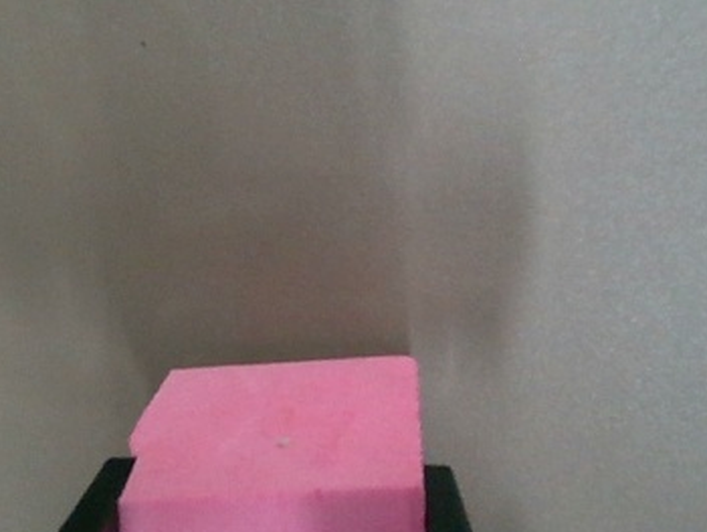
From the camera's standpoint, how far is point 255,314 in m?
0.197

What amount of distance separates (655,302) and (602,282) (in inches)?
0.50

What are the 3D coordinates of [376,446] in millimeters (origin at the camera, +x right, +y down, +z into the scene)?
(4, 33, 146)

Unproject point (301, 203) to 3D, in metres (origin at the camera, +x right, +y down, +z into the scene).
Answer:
(-0.013, -0.015, 0.189)

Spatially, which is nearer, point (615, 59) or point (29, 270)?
point (615, 59)

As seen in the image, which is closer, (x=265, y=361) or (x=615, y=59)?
(x=615, y=59)

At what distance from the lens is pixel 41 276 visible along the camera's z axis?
20.4 centimetres

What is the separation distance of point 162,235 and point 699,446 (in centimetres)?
13.9

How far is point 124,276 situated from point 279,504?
0.292 feet

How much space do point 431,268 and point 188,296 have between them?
0.062 metres

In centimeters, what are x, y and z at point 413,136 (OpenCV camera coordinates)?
(1.4, -3.0, 18.2)

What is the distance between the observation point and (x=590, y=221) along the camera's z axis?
180 mm

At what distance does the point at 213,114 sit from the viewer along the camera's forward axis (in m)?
0.188

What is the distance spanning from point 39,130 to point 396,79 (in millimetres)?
92

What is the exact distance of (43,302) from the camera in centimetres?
20.5

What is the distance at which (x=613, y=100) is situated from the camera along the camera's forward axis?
0.174 m

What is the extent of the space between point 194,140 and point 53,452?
9.6 centimetres

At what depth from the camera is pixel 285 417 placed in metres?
0.160

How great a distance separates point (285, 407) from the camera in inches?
6.48

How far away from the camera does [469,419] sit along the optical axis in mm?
195
